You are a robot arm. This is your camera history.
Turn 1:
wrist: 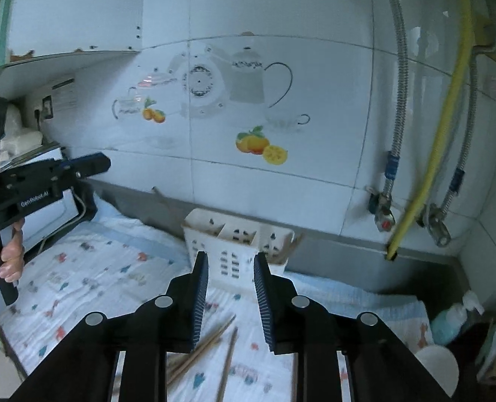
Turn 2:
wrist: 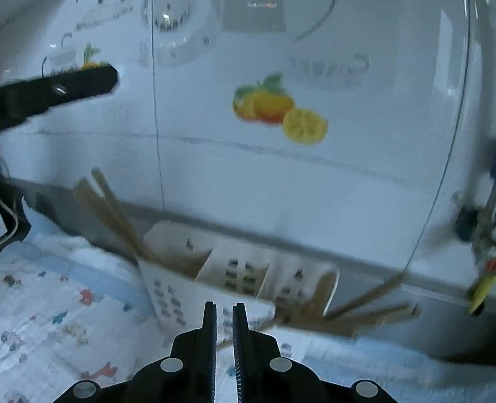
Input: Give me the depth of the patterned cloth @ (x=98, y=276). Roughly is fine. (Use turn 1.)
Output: 428 mm.
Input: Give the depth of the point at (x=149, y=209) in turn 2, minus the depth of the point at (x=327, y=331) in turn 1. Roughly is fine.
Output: 325 mm.
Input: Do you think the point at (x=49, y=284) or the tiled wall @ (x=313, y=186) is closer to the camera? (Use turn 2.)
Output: The tiled wall @ (x=313, y=186).
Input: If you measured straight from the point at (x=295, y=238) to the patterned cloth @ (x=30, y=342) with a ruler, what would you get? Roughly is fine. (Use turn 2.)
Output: 399 mm.
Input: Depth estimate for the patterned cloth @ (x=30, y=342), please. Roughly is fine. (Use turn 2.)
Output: 269 mm.
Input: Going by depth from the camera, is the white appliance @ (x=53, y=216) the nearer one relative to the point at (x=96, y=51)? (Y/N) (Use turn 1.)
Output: N.
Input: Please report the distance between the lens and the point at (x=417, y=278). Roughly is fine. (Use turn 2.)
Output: 293 mm.
